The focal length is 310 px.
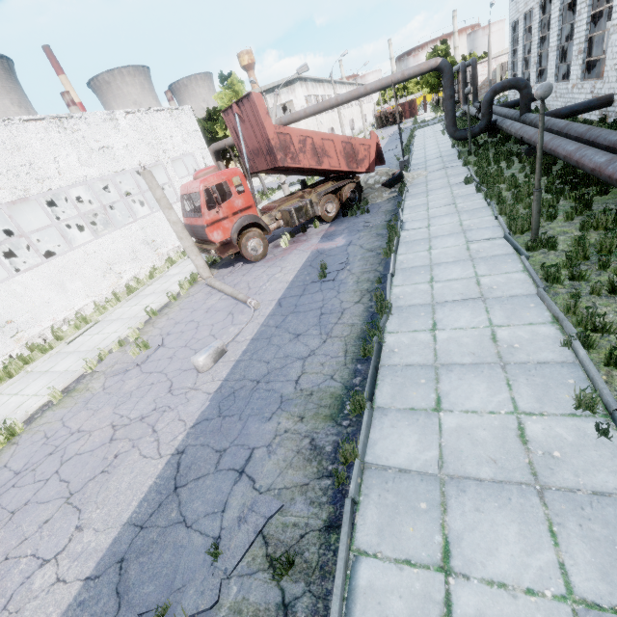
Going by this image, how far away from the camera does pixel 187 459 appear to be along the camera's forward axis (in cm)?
531

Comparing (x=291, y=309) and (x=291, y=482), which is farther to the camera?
(x=291, y=309)

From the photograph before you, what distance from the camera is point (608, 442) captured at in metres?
3.62

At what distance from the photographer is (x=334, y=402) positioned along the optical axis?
213 inches

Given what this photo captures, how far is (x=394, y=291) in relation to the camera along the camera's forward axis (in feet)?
26.0

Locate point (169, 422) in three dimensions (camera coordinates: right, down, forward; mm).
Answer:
(-2822, 2314, 6250)

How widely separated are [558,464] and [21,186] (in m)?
18.2

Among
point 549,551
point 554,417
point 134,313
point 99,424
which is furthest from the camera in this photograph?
point 134,313

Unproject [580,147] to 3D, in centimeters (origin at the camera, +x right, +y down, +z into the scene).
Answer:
(806, -475, 913)

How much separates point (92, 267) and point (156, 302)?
4.62 meters

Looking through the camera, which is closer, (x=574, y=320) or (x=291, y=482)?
(x=291, y=482)

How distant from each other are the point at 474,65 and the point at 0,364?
44803mm

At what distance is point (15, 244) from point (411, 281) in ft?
70.4

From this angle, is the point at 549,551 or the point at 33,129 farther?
the point at 33,129

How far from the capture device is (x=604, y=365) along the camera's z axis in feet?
14.5

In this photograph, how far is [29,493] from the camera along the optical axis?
5.75m

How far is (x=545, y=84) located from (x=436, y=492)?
7890 mm

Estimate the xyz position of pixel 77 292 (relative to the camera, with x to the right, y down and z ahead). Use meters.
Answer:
(-10.44, -0.72, 13.95)

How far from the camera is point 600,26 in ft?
55.5

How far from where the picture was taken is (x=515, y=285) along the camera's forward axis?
21.8 ft

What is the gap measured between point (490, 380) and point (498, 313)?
182 centimetres

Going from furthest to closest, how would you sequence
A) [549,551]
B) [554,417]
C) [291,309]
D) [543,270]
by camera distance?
1. [291,309]
2. [543,270]
3. [554,417]
4. [549,551]

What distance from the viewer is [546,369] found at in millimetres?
4695
